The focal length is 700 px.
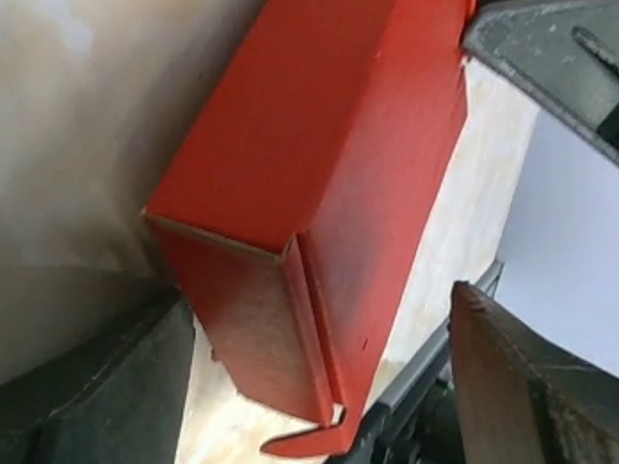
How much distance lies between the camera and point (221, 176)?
0.111m

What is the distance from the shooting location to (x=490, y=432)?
0.362ft

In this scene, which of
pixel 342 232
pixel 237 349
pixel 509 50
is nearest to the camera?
pixel 342 232

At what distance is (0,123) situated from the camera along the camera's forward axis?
9.6 cm

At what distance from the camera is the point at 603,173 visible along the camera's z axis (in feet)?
2.315

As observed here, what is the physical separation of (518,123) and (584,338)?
301 millimetres

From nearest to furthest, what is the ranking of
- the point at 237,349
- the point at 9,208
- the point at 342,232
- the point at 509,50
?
the point at 9,208, the point at 342,232, the point at 237,349, the point at 509,50

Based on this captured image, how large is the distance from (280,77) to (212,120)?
14 millimetres

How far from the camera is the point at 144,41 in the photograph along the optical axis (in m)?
0.118

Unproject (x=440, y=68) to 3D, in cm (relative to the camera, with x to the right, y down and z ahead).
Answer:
(3.4, -4.3, 18.1)

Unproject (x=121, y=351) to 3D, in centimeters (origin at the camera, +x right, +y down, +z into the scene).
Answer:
(-2.8, 1.8, 10.4)

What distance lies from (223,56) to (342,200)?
44 mm

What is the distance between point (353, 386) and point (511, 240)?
0.636 meters

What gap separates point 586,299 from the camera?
74.2cm

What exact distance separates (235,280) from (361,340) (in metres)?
0.058

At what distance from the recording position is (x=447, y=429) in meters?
0.477

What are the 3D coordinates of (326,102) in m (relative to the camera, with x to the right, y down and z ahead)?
(0.003, -0.022, 0.117)

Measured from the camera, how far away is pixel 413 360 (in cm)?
46.6

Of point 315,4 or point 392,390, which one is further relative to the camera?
point 392,390

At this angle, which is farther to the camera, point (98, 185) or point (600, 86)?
point (600, 86)

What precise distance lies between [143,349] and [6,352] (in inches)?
0.89

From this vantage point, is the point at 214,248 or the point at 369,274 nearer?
the point at 214,248

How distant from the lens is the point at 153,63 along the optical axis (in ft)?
0.399
